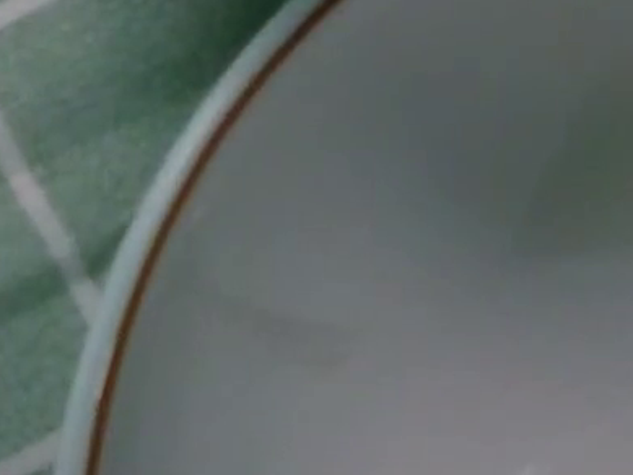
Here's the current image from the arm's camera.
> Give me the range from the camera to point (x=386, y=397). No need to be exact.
About 0.16 m.
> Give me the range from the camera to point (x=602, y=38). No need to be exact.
About 0.17 m.
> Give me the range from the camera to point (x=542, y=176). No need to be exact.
About 0.17 m.
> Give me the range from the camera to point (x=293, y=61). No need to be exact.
About 0.15 m.
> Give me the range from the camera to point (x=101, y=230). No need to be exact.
About 0.17 m.
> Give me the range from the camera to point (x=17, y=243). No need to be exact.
About 0.17 m.
